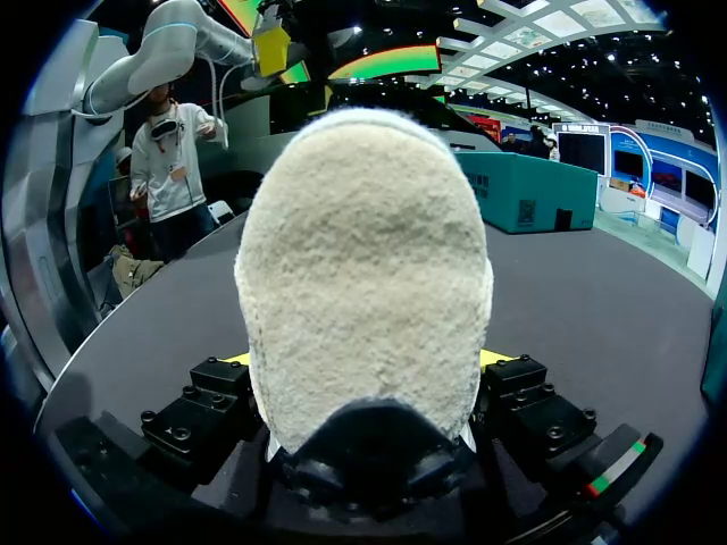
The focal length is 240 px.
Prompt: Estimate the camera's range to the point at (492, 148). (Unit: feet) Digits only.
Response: 8.1

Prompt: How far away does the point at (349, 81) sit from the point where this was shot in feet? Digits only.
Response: 6.6

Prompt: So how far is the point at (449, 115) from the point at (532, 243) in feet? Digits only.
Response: 8.6

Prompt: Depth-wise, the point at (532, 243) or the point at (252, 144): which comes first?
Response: point at (532, 243)

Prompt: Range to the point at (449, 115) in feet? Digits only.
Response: 7.4

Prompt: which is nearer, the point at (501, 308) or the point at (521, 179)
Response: point at (501, 308)

